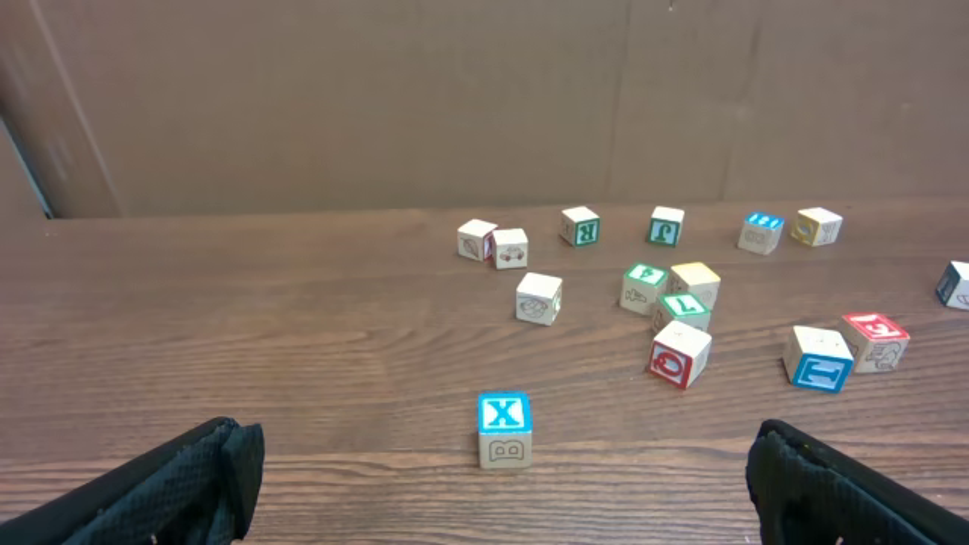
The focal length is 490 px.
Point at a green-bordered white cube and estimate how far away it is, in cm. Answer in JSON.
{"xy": [644, 279], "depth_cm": 39.8}
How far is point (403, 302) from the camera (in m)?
0.43
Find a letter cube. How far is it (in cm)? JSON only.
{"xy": [503, 407], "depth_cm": 28.0}
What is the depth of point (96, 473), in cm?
28.6
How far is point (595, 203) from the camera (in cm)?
62.0
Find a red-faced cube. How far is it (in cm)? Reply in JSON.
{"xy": [875, 339], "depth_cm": 33.1}
